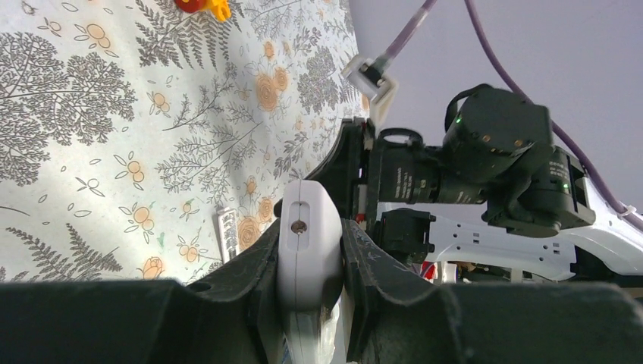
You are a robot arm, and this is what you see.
The spot at pixel (454,125) appears at a camera distance of 245 mm.
Between the spot at pixel (454,125) and the spot at pixel (376,252), the distance is 178 mm.
Compared with the spot at pixel (377,267), the spot at pixel (518,189) is farther from the lens by 187 mm.
